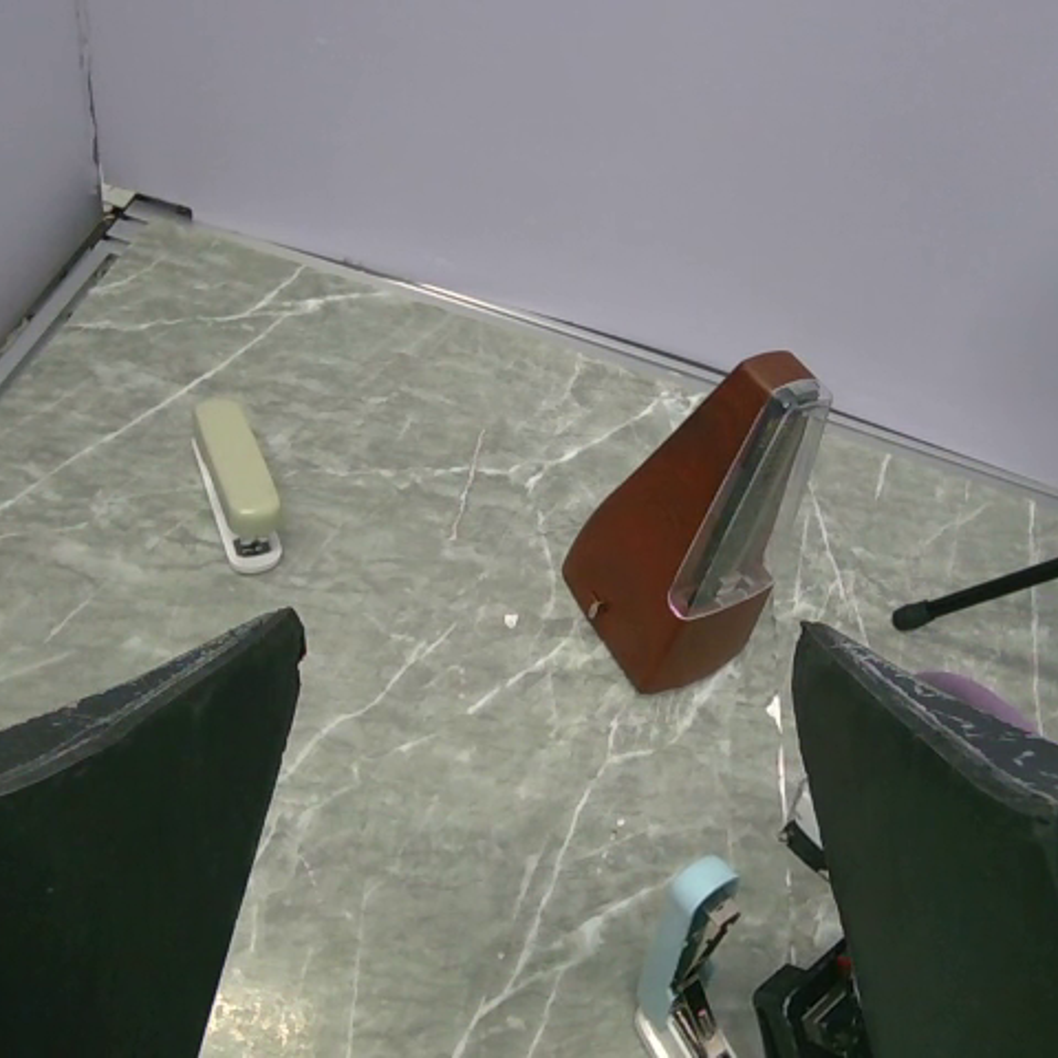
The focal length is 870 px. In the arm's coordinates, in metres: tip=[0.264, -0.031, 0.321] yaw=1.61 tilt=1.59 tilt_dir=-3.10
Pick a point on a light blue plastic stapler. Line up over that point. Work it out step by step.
Light blue plastic stapler: at (677, 1026)
Going straight down, the gripper lands at: (330, 1015)
Gap right in the picture ≈ 0.153 m
Gap up in the picture ≈ 0.002 m
Picture right, in the arm's axes = (cos(yaw), sin(yaw)) = (cos(1.61), sin(1.61)) = (-0.039, 0.999)
Picture up, in the arm's axes = (-sin(yaw), cos(yaw)) = (-0.999, -0.039)
Move = gap right × picture right + gap up × picture up = 0.153 × (-0.039, 0.999) + 0.002 × (-0.999, -0.039) = (-0.008, 0.153) m
Target = tip + move = (0.264, -0.031) + (-0.008, 0.153) = (0.256, 0.122) m
Distance to move = √((-0.008)² + 0.153²) = 0.153 m
Lined up before moving (within 0.02 m)? 0.153 ≥ 0.02, so no
